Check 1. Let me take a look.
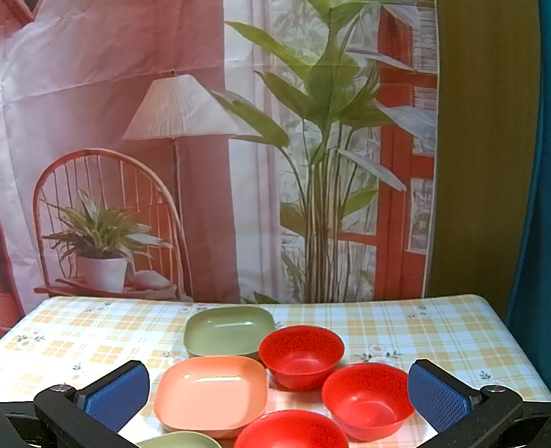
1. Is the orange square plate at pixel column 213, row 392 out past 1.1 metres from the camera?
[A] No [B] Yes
[A] No
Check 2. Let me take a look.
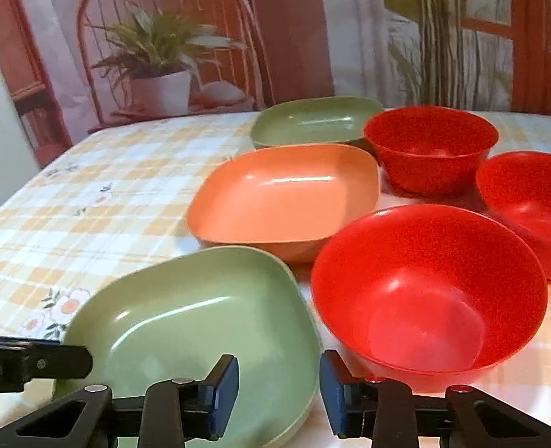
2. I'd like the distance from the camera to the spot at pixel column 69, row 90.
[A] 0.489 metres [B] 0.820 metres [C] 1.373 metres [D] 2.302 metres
[B] 0.820 metres
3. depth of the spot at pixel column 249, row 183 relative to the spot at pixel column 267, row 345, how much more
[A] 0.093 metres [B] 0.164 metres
[B] 0.164 metres
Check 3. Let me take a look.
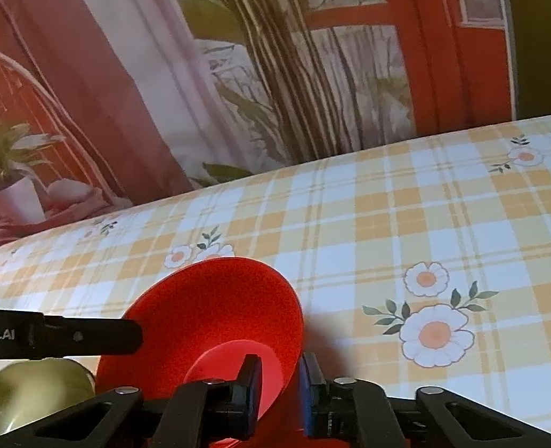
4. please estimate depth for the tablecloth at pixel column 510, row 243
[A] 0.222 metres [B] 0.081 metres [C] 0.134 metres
[A] 0.222 metres
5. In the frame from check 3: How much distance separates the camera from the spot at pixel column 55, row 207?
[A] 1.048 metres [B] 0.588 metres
[B] 0.588 metres
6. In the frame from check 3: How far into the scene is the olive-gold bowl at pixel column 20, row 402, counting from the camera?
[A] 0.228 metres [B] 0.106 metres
[A] 0.228 metres
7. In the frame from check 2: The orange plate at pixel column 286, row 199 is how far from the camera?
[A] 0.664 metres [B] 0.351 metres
[B] 0.351 metres
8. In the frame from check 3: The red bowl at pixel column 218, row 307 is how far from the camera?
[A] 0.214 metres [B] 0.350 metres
[A] 0.214 metres
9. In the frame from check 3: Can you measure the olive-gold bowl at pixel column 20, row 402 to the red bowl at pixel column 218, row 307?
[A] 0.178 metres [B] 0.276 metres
[A] 0.178 metres
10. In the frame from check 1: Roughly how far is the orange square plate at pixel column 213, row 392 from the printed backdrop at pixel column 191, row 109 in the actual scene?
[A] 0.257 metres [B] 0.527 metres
[B] 0.527 metres
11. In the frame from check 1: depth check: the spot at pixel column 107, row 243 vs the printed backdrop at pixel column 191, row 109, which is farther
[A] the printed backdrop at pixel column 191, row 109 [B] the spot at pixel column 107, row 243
[B] the spot at pixel column 107, row 243
